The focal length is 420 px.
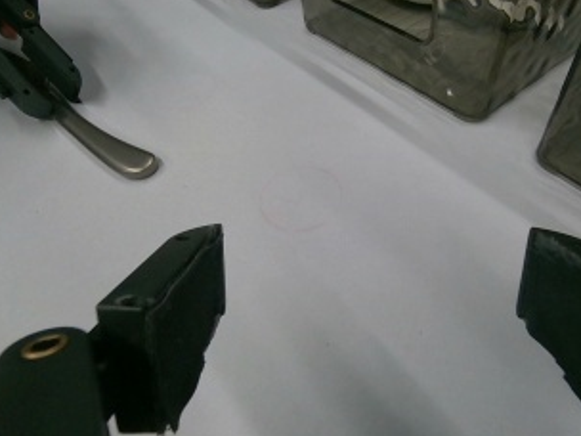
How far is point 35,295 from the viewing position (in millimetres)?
189

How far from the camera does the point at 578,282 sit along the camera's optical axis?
74 mm

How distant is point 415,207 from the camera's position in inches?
7.16

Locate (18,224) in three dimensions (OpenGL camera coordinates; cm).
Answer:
(-13.4, -0.3, -21.8)

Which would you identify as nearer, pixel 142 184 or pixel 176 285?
pixel 176 285

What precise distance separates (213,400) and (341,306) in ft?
0.185

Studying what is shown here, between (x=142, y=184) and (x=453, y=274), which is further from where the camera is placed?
(x=142, y=184)

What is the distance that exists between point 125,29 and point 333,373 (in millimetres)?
303

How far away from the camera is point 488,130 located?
0.202 m

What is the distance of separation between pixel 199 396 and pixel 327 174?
11.1 cm

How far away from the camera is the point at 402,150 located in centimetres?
20.4

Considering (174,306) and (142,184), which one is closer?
(174,306)

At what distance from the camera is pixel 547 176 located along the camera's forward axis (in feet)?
0.586

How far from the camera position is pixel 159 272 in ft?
0.246

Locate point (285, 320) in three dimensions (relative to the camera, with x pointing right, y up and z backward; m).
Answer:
(-0.001, -0.039, -0.161)

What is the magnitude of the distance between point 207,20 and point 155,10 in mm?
53

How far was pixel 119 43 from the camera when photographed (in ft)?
1.033

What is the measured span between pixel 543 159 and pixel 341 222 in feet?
0.326

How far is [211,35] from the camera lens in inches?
11.90

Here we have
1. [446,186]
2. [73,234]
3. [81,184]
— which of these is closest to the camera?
[446,186]

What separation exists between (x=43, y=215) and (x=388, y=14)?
245 millimetres

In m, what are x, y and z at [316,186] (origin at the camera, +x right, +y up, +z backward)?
(0.013, 0.015, -0.199)

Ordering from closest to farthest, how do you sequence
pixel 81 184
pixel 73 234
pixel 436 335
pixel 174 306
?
pixel 174 306, pixel 436 335, pixel 73 234, pixel 81 184
